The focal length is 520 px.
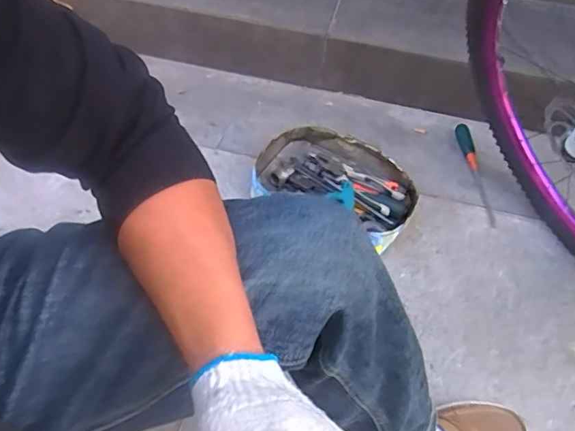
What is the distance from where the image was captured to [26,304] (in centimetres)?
42.0

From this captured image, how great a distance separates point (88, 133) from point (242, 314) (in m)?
0.16

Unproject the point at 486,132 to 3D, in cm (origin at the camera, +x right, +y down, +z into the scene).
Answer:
(44.5, -18.6, 116.5)

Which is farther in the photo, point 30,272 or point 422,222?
point 422,222

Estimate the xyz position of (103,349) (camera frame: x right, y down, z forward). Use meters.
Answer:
(-0.146, 0.106, 0.411)

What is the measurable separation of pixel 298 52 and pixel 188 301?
3.210 ft

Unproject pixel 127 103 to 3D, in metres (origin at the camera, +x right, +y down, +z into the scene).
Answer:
(-0.116, -0.081, 0.373)

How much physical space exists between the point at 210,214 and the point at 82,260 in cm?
12.9

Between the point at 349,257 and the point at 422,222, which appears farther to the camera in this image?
the point at 422,222

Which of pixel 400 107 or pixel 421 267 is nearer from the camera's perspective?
pixel 421 267

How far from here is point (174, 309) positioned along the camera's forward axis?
34.4cm

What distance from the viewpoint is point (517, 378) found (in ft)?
2.78

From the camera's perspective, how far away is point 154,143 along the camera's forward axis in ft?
1.29

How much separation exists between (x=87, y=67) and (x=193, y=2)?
1.01 m

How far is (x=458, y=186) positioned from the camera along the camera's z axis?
3.570ft

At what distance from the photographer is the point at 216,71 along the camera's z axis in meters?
1.29

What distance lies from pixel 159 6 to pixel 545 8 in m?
0.91

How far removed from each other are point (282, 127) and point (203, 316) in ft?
3.00

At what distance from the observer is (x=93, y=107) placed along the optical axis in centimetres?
35.1

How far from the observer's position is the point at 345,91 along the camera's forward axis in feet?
4.07

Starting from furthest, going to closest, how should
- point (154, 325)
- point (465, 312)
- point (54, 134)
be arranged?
point (465, 312), point (154, 325), point (54, 134)

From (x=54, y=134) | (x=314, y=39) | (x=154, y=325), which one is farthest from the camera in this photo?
(x=314, y=39)

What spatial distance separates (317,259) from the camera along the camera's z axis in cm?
39.9
